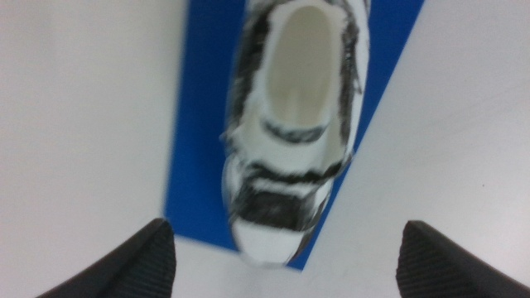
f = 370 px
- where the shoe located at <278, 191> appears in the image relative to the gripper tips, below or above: above
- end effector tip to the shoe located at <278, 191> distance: 48 millimetres
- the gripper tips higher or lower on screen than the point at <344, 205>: lower
